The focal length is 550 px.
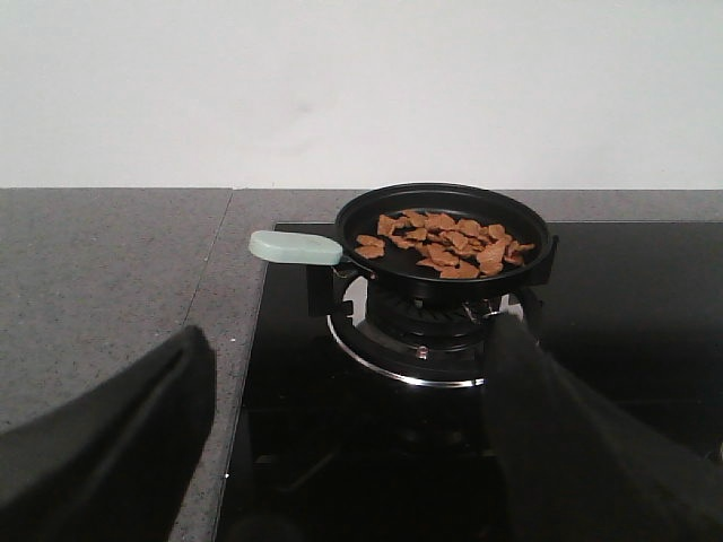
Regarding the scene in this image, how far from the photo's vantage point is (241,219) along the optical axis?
62.7 cm

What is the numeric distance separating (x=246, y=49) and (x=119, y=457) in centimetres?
60.3

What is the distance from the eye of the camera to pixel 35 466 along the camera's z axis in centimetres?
6.5

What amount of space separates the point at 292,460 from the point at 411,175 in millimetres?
436

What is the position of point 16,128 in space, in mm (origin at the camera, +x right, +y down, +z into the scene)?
(-401, -137, 647)

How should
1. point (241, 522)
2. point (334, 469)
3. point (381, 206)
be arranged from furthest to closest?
point (381, 206)
point (334, 469)
point (241, 522)

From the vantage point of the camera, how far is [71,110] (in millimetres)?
640

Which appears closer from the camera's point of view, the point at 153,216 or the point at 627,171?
the point at 153,216

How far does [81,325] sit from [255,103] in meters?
0.32

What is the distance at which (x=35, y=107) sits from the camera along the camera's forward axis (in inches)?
25.08

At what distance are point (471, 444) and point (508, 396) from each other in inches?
10.72

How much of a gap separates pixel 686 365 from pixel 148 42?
600mm

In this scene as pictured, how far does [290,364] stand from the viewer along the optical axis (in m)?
0.42

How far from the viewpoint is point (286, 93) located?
643mm

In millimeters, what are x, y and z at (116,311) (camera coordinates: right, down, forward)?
(-210, 56, 477)

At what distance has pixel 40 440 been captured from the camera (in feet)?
0.23

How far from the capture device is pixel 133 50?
2.007ft

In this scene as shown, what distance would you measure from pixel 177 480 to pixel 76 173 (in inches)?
26.68

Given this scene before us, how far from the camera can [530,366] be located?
99mm

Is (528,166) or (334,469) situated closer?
(334,469)

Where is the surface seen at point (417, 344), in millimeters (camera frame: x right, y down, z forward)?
(41, 74, 416)

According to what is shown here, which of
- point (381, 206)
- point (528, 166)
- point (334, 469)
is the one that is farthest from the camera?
point (528, 166)
